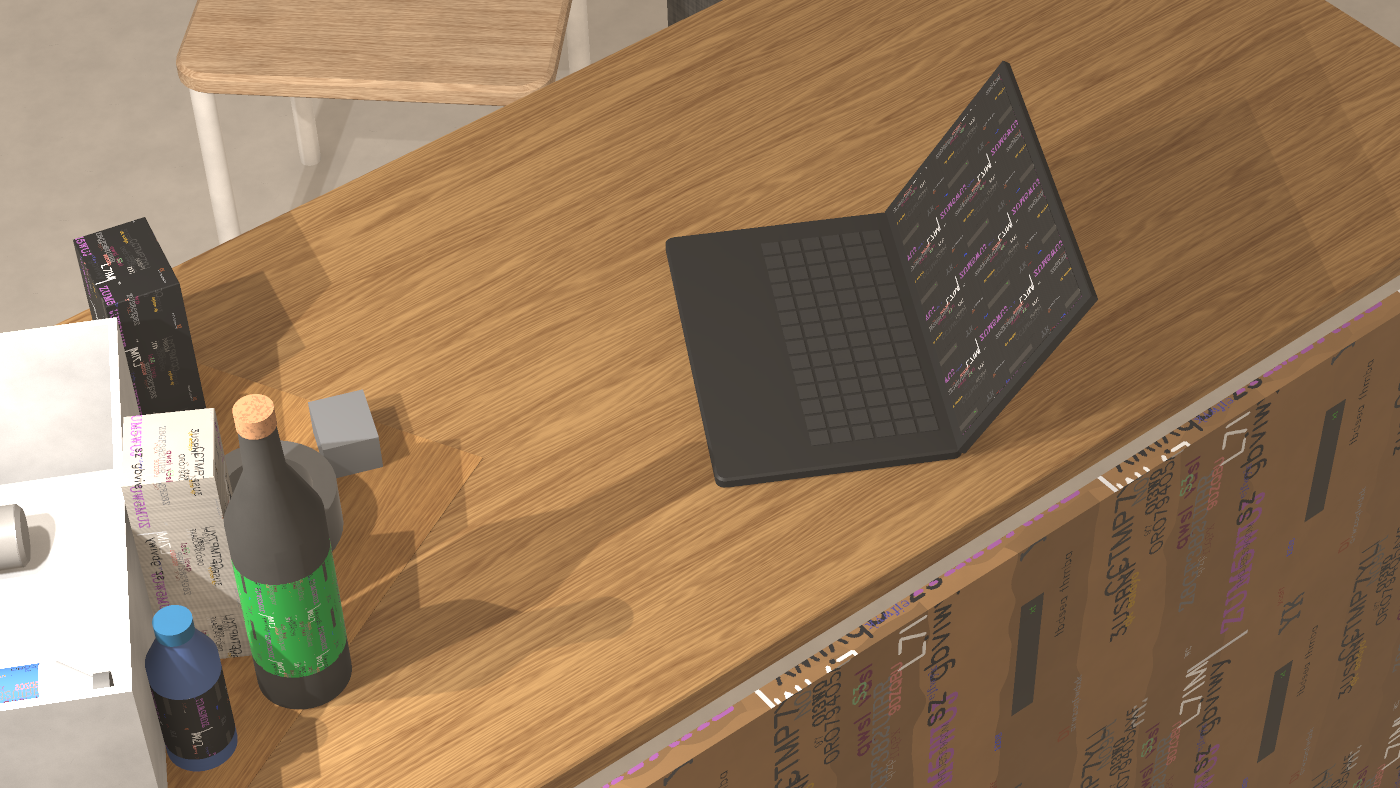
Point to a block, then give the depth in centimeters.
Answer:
(346,433), 234.1 centimeters

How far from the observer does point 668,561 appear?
2.281 meters

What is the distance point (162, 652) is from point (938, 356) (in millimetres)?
745

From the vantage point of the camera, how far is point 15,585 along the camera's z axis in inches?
89.49

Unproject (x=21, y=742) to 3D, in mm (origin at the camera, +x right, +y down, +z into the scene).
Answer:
(-493, 253, 1994)

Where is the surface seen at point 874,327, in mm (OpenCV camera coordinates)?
(156, -60, 2455)

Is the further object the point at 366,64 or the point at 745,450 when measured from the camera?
the point at 366,64

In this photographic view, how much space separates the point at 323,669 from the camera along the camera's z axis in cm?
215.4

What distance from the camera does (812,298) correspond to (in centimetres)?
248.4

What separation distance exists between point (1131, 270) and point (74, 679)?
102.0cm

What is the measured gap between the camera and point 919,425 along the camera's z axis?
2.368 metres

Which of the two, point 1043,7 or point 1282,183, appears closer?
point 1282,183

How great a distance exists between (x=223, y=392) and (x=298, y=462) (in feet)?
0.545

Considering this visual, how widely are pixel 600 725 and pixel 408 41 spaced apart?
124.1 centimetres

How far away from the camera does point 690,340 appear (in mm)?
2450

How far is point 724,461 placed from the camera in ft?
7.690

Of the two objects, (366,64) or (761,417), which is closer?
(761,417)

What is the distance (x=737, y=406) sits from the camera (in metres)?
2.390
